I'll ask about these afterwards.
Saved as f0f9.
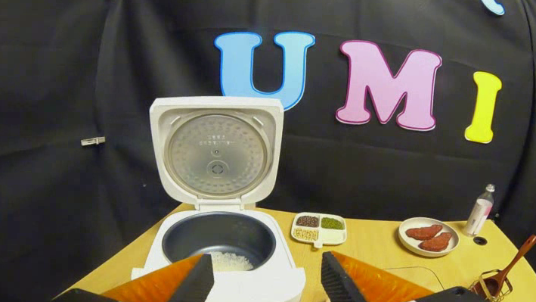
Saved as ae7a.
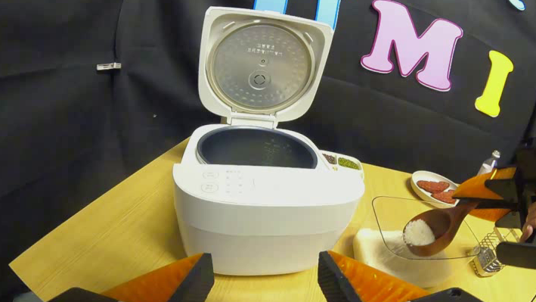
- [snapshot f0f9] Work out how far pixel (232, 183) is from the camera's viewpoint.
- 47.9cm
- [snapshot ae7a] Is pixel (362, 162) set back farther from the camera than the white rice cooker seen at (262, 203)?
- yes
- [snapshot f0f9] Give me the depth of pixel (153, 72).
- 77.3cm
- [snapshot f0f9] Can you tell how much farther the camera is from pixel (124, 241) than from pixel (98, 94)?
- 12.0cm
